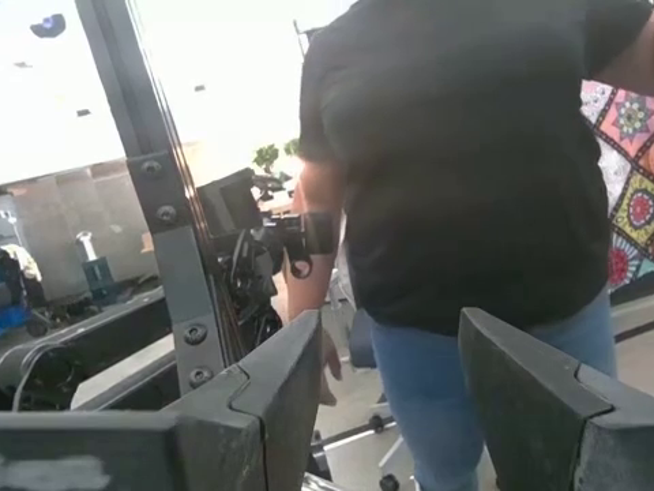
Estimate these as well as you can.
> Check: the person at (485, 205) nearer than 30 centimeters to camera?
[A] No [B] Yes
[A]
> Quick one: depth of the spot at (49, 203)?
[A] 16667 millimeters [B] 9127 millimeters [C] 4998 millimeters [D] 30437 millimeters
[C]
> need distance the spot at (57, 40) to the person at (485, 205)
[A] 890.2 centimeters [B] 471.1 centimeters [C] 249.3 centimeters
[B]
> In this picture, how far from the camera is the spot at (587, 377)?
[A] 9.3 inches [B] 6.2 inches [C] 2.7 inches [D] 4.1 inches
[C]
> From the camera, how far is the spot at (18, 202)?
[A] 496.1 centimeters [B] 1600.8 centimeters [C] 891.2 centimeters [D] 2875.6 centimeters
[A]
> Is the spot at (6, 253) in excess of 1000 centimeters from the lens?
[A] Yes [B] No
[B]
